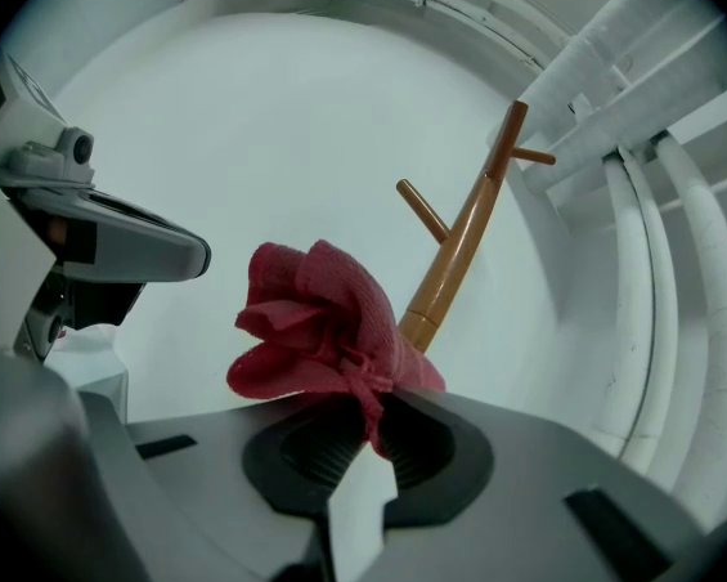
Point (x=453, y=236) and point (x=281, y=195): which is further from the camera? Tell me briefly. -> I think point (x=281, y=195).
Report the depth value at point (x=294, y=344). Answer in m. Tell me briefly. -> Point (x=294, y=344) sits about 0.097 meters away.
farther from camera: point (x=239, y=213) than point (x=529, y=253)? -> No.
